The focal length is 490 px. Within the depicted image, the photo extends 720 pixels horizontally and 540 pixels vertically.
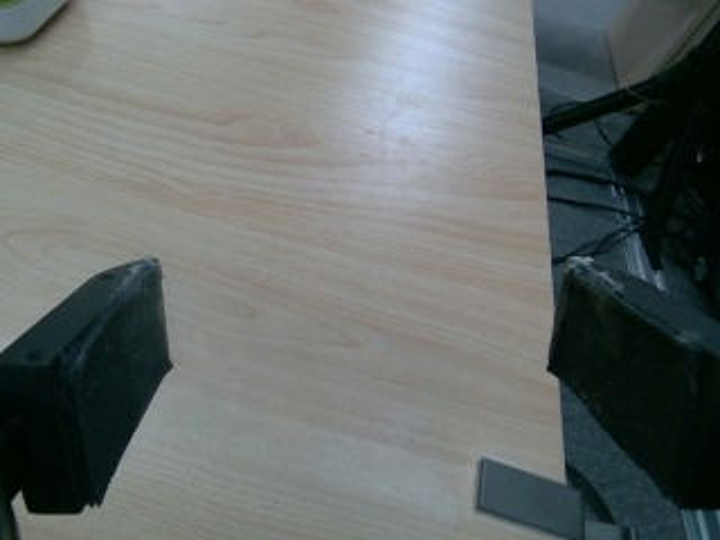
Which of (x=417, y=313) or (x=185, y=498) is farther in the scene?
(x=417, y=313)

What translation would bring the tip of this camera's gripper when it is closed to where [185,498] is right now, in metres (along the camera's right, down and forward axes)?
(-0.068, 0.079, 0.066)

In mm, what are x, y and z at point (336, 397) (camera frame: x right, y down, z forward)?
(-11, 56, 214)

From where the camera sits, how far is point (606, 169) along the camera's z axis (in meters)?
1.496

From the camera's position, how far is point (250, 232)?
0.254 m

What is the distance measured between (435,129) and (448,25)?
5.58 inches

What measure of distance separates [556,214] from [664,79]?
0.424 metres

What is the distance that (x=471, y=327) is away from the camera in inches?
9.82

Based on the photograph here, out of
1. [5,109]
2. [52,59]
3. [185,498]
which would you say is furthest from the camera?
[52,59]

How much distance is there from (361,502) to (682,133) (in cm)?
139.2

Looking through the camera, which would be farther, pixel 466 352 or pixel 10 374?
pixel 466 352

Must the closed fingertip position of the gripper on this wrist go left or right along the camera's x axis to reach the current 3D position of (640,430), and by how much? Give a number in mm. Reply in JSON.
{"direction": "right", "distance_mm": 42}

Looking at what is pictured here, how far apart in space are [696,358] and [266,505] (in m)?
0.160

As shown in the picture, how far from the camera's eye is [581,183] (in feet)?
4.727

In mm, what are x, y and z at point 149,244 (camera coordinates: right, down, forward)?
(-105, -13, 237)

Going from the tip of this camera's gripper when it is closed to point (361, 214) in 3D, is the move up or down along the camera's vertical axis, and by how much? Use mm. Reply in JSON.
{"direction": "up", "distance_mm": 37}

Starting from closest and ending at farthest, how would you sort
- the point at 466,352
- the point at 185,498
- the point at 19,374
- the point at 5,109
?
the point at 19,374 → the point at 185,498 → the point at 466,352 → the point at 5,109

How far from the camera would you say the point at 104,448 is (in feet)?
0.233

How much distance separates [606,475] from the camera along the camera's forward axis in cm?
97.8

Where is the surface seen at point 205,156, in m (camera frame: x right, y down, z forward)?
(-0.090, -0.066, 0.278)

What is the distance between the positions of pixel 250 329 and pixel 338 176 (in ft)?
0.372

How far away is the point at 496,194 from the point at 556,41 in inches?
76.78

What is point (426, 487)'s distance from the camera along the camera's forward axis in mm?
200

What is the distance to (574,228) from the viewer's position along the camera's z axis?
1335mm

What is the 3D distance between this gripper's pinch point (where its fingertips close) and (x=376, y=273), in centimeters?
14.3

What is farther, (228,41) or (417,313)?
(228,41)

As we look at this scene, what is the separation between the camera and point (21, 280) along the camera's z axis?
213 millimetres
